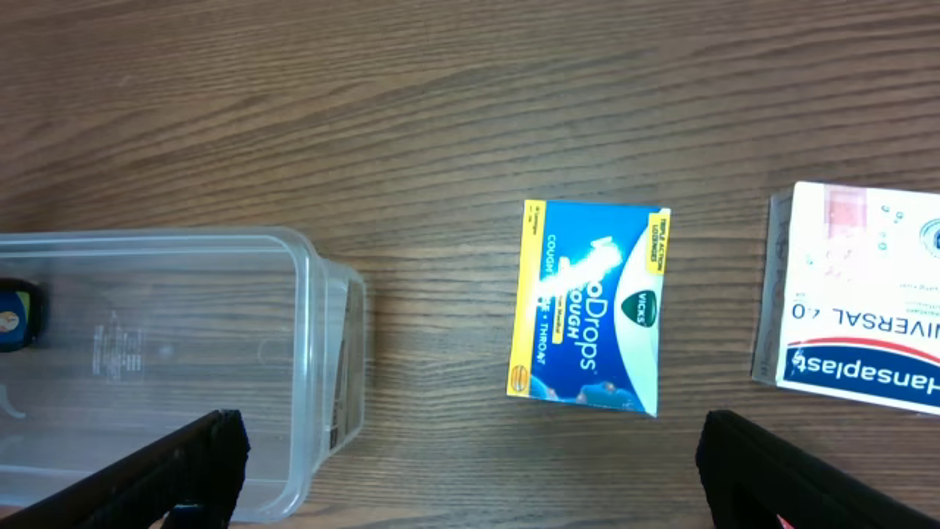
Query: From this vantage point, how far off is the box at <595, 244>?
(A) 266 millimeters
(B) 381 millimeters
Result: A
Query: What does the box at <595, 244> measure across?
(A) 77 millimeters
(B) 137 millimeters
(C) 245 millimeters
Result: A
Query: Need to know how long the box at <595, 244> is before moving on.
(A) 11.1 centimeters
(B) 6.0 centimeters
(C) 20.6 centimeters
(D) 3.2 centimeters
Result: A
